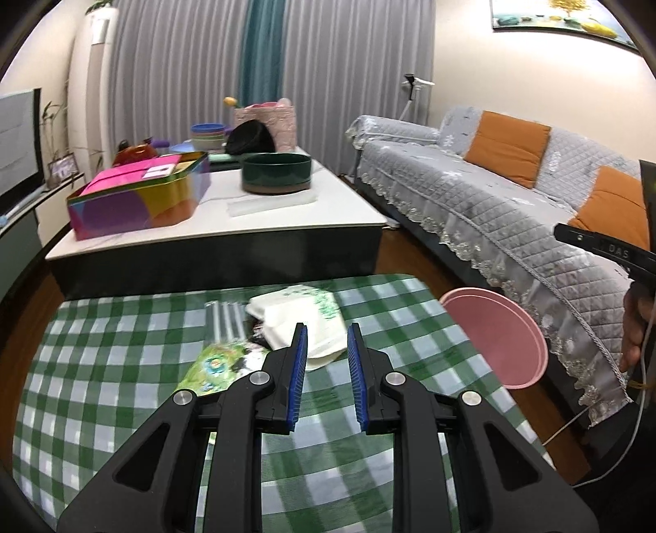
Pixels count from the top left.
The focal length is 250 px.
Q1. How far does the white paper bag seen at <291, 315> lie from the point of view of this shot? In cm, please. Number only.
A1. 27.5

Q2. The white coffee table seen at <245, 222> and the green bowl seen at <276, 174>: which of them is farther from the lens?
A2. green bowl

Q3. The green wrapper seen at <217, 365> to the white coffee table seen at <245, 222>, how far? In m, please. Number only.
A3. 0.193

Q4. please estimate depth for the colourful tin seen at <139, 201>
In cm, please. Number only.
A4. 27.5

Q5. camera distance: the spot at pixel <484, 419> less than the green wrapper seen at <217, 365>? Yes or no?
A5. yes

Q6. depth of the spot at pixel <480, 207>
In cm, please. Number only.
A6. 72.7

